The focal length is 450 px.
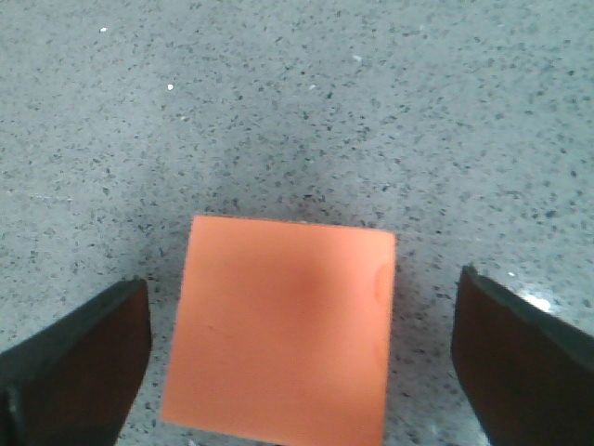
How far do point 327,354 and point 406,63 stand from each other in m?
0.14

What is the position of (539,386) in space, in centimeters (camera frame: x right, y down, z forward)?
(4.0, 3.1, 7.6)

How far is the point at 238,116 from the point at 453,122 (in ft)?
0.32

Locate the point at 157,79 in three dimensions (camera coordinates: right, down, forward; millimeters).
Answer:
(-70, -61, 226)

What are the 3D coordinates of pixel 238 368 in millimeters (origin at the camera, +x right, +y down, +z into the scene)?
(-16, 46, 126)

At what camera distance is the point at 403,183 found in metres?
0.19

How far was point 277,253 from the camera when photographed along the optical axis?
132mm

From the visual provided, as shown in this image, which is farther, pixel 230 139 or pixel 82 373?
pixel 230 139

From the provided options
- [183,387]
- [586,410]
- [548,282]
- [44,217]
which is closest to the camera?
[586,410]

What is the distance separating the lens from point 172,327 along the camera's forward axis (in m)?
0.20

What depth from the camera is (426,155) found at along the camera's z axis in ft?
0.63

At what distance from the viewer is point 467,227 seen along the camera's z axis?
18.2 cm

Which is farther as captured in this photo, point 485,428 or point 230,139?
point 230,139

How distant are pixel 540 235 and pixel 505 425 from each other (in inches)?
4.31

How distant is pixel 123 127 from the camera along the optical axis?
223 millimetres

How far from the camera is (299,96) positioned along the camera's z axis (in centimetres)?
20.9

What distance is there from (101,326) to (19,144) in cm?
19.0

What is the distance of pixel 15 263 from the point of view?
0.22 meters

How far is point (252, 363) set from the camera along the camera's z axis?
4.95 inches

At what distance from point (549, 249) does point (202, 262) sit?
13.0 centimetres

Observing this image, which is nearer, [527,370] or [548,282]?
[527,370]

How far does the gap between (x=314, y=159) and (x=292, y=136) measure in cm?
1.5

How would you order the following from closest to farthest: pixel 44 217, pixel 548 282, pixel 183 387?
1. pixel 183 387
2. pixel 548 282
3. pixel 44 217
